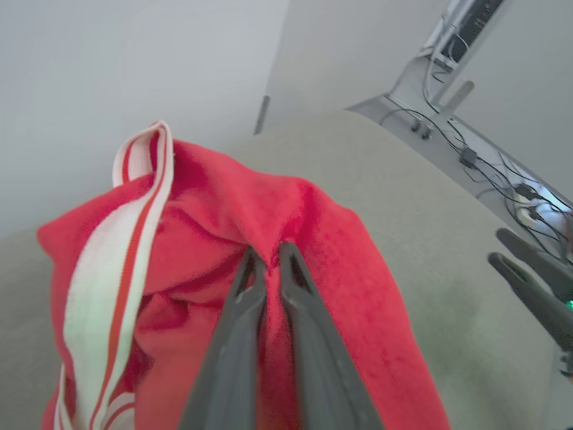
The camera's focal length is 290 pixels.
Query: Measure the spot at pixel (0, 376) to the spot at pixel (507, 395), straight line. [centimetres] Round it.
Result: 49 centimetres
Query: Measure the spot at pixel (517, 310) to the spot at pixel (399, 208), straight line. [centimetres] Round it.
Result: 21 centimetres
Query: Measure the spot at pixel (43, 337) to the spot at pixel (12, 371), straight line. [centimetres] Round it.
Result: 3 centimetres
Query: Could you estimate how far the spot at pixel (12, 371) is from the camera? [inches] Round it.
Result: 8 inches
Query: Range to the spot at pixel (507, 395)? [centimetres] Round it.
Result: 34 centimetres
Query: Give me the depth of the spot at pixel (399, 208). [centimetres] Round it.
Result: 47 centimetres
